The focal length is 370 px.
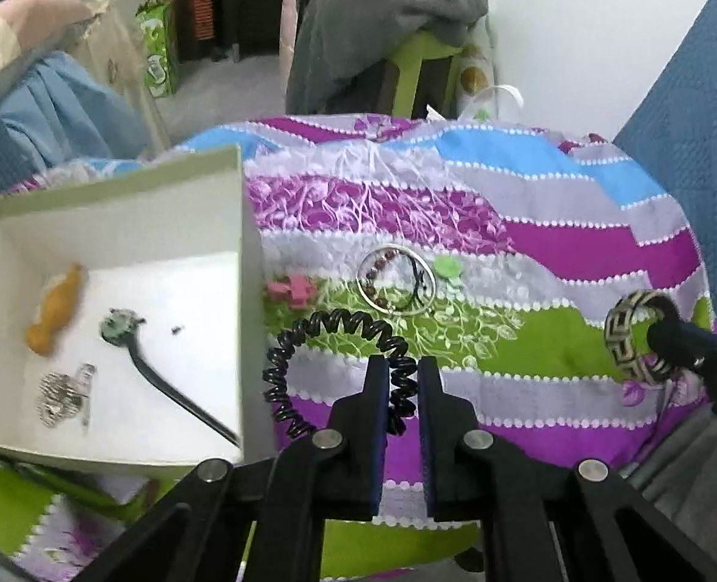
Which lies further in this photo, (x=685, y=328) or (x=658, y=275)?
(x=658, y=275)

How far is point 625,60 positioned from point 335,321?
1.976ft

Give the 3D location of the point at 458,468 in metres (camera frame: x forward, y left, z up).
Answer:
(0.072, -0.021, -0.039)

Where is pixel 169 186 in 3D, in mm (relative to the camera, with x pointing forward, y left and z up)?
(215, 125, 65)

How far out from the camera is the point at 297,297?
0.864ft

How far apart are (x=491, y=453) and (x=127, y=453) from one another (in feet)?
0.822

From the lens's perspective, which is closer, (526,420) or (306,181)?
(526,420)

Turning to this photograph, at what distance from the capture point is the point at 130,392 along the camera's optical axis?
0.764ft

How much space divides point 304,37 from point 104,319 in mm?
740

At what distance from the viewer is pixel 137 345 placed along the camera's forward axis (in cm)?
25.2

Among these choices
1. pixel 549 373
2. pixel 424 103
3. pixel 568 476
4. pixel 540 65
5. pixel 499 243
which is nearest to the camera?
pixel 568 476

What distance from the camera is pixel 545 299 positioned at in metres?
0.291

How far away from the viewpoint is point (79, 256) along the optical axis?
0.846ft

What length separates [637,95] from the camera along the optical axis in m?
0.384

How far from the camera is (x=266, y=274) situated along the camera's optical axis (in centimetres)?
29.1

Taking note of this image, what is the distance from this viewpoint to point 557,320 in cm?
28.1

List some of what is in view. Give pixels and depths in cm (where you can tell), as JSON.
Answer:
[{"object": "white box", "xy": [106, 232], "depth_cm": 23.9}, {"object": "green disc", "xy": [447, 267], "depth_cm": 30.5}, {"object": "black spiral hair tie", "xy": [325, 366]}, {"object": "dark hair stick", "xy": [160, 382], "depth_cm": 23.9}, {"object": "patterned cloth", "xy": [531, 250], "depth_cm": 33.3}, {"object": "pink clip", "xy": [291, 290], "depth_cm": 27.1}]

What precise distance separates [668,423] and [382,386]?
12.25 inches
